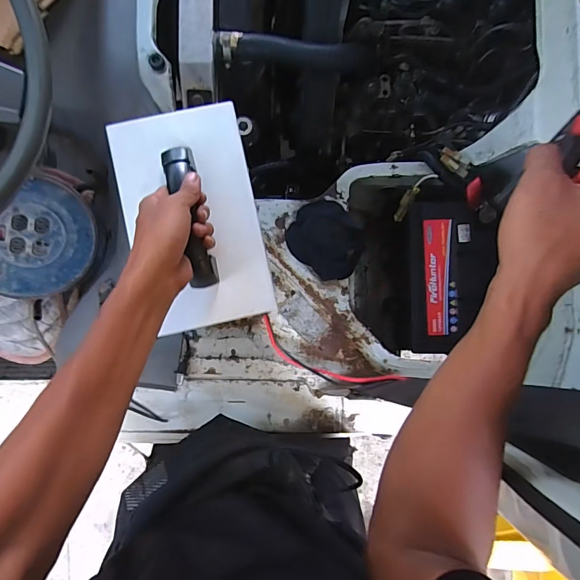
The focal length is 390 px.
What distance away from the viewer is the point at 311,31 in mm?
725

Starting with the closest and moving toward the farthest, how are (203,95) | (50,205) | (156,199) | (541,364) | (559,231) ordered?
(559,231) < (156,199) < (541,364) < (203,95) < (50,205)

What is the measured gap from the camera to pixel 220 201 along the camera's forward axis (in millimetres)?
501

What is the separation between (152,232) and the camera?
385mm

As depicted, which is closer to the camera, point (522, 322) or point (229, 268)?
point (522, 322)

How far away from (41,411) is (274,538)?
23.3 centimetres

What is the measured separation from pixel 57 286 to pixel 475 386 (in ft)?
2.71

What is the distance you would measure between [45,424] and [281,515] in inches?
9.44

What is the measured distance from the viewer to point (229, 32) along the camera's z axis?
68.8cm

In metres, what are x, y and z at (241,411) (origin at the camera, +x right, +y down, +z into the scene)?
(-0.087, 0.216, 0.697)

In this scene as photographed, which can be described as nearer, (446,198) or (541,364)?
(541,364)

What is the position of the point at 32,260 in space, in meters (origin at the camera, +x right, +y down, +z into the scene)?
(-0.531, -0.062, 0.810)

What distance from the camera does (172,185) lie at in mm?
469

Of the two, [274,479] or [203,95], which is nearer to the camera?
[274,479]

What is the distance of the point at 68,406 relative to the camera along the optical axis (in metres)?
0.32

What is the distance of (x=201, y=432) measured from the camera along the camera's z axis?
530 millimetres

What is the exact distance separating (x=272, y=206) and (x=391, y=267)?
305 mm

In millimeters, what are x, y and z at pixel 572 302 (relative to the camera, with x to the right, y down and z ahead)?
(403, 18, 560)

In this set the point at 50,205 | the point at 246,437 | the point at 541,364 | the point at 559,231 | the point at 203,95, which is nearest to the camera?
the point at 559,231

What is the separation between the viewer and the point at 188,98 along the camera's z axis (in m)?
0.69

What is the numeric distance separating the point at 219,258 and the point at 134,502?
1.037 ft

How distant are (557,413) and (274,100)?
0.81 meters

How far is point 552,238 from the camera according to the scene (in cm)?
27.6
